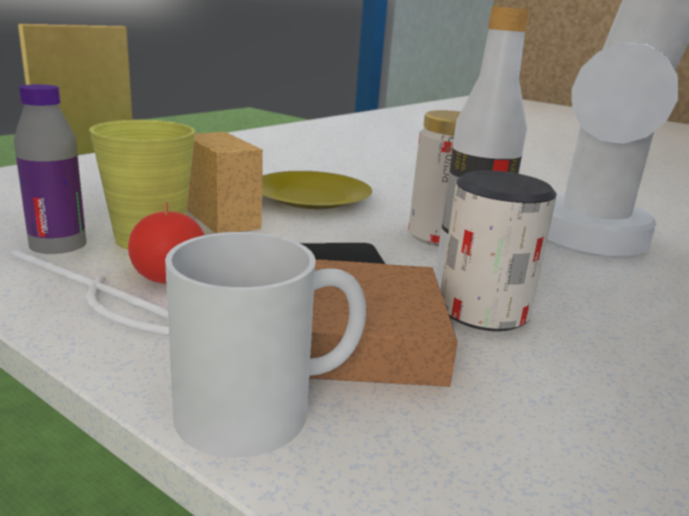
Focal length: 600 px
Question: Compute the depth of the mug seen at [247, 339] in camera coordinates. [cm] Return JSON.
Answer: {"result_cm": 29.1}

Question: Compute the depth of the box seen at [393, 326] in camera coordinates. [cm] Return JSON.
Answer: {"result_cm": 38.9}

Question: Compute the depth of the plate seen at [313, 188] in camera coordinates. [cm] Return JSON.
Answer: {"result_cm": 77.4}

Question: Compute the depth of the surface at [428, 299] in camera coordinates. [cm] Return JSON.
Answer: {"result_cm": 42.9}

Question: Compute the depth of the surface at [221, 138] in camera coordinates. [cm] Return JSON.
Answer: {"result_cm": 63.4}

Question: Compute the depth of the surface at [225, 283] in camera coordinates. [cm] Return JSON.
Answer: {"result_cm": 35.6}

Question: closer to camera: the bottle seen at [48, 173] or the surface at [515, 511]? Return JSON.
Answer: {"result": "surface at [515, 511]"}

